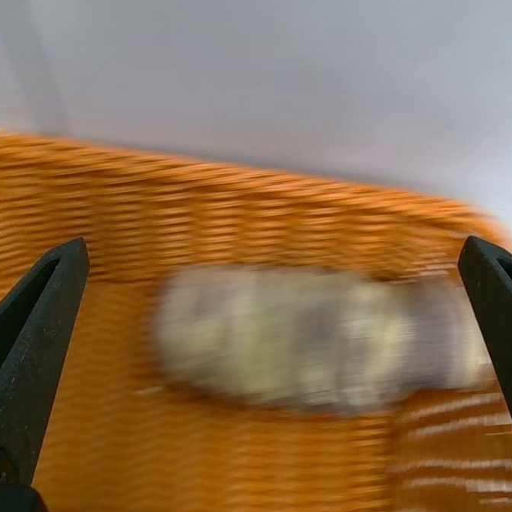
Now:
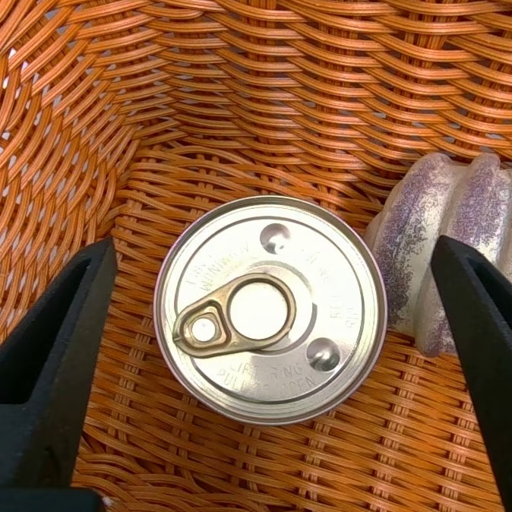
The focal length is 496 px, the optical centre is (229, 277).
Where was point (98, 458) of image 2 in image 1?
out of view
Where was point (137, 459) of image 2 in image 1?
hidden
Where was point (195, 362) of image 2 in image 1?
hidden
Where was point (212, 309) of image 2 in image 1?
hidden
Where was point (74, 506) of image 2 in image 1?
on the gripper
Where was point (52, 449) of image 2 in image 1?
on the gripper
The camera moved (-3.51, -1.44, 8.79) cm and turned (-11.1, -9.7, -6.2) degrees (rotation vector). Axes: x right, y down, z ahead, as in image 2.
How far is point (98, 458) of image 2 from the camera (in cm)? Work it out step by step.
Match in image 1: out of view, so can't triangulate
Depth by eye ≈ 16.9 cm
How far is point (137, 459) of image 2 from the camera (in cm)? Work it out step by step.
Match in image 1: hidden, so can't triangulate
Depth by eye ≈ 17.4 cm
